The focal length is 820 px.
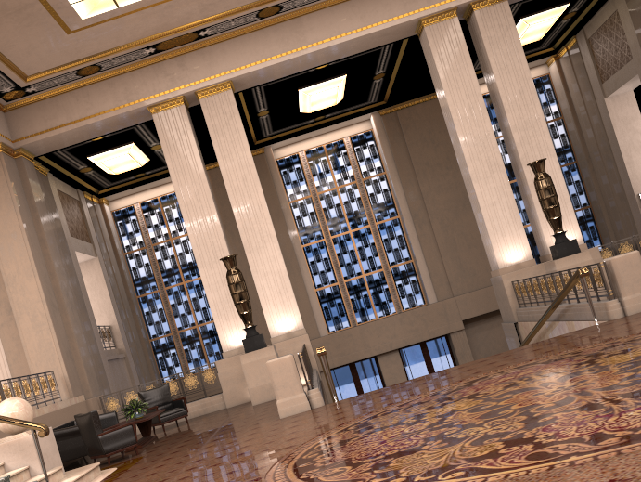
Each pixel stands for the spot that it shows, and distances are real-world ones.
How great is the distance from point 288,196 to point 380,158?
2909 mm

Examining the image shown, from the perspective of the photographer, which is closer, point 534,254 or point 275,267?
point 275,267

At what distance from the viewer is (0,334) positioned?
16.4 meters

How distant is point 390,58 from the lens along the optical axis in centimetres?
1970

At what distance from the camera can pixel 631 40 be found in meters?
19.6

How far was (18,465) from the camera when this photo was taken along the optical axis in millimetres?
9817

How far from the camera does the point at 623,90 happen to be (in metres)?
21.6

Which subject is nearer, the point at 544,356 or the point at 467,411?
the point at 467,411

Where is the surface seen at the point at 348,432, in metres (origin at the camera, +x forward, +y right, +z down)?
(8.00, 0.28, 1.89)

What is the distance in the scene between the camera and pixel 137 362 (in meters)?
22.0

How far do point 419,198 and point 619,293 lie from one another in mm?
12375

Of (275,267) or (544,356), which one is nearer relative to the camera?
(544,356)

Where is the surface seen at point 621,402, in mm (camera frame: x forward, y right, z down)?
(5697, 2062, 1112)

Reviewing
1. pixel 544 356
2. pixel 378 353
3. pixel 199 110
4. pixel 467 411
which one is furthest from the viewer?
pixel 378 353

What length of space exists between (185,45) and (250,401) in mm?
7269

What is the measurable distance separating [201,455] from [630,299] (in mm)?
6086

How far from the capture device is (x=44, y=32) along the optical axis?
46.9ft

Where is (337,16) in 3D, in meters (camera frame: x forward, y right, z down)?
(16.95, 0.31, -4.48)

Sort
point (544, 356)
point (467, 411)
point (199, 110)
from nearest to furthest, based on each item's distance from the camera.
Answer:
1. point (467, 411)
2. point (544, 356)
3. point (199, 110)

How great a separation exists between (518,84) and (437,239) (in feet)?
23.4

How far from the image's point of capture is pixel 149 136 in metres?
19.5

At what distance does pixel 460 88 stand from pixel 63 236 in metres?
9.31

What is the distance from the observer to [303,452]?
7.51 meters
